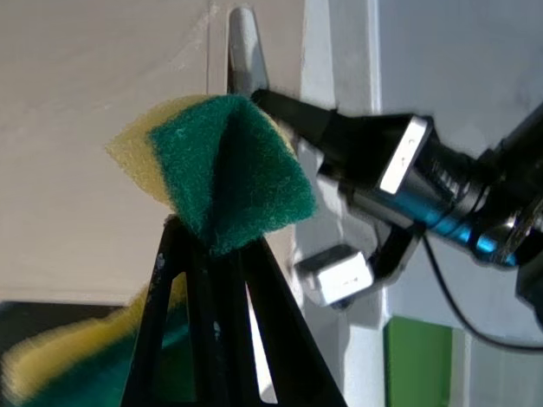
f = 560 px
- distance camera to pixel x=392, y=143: 0.36 metres.
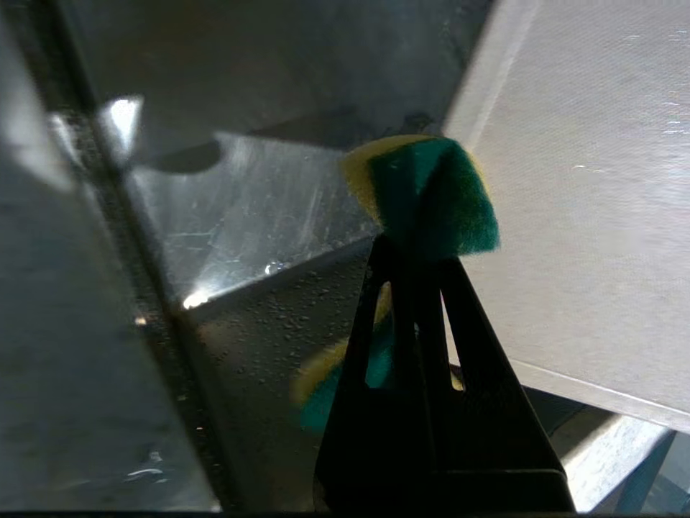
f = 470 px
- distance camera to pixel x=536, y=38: 0.17 metres.
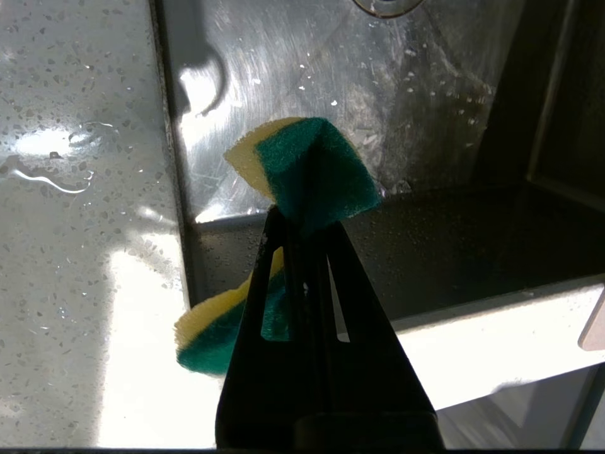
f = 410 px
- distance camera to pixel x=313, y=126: 0.12 metres.
